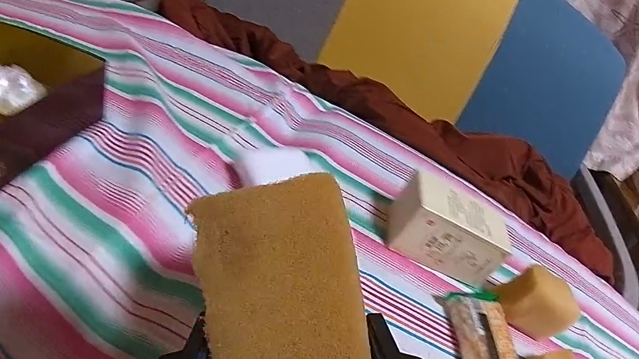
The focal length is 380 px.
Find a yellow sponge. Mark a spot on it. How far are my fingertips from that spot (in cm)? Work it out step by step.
Where the fingertips would meet: at (291, 326), depth ≈ 12.9 cm
Yellow sponge: at (275, 256), depth ≈ 9.8 cm
Forward = object depth − fingertip depth = 9.8 − 12.9 = -3.1 cm
Right of the fingertips ≈ -0.4 cm
Down from the fingertips ≈ -2.7 cm
Straight-line distance = √(forward² + right² + down²) = √((-3.1)² + (-0.4)² + (-2.7)²) = 4.1 cm
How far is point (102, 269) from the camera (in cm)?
19.6
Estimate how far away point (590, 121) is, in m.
0.731
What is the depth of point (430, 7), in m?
0.743
